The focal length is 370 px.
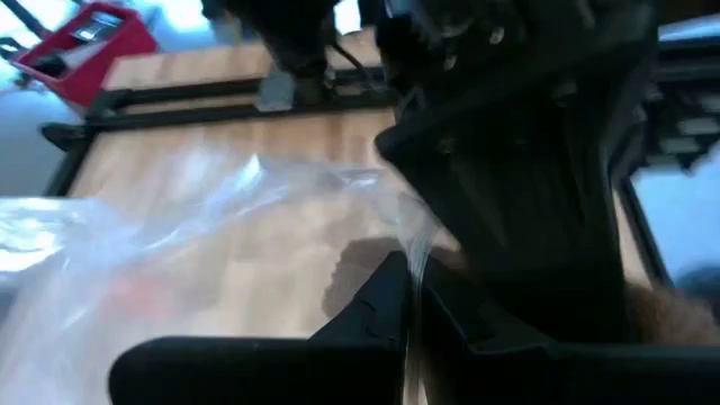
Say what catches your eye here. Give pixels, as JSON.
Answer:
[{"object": "clear plastic bag", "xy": [170, 241]}]

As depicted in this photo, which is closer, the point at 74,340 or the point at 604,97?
the point at 604,97

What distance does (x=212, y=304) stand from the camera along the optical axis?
1.297ft

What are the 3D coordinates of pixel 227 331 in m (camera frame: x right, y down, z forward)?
(-0.141, 0.130, 0.378)

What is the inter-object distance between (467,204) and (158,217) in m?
0.474

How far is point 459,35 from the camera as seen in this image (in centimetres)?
7.4

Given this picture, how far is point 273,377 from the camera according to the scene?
36mm

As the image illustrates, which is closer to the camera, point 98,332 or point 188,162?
point 98,332

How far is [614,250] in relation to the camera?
0.071 metres

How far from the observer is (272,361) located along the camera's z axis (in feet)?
0.116

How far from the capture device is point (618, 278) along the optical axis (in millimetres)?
71

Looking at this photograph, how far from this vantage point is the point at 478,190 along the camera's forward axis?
8.2 centimetres

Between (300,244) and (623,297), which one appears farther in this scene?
(300,244)

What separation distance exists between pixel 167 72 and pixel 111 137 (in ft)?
0.443

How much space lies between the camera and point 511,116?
0.070 m

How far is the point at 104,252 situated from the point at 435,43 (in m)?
0.504

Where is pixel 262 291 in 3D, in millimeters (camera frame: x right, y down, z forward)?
(-109, 93, 395)

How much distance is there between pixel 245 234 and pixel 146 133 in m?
0.256
